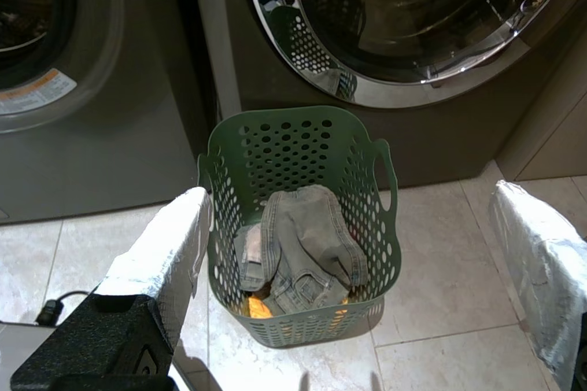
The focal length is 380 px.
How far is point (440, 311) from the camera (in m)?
0.840
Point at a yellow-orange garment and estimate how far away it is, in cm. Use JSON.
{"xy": [258, 308], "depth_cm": 77.2}
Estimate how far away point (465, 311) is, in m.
0.845
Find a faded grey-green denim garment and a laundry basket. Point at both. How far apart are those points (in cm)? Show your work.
Faded grey-green denim garment: pixel (314, 262), depth ≈ 74.0 cm
Laundry basket: pixel (286, 149), depth ≈ 78.2 cm
Offset across the image ≈ 23.6 cm
Depth offset = 78.2 - 74.0 = 4.2 cm
Total distance = sqrt(offset across the image^2 + depth offset^2) = sqrt(23.6^2 + 4.2^2) = 24.0 cm
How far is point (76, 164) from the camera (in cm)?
75.7
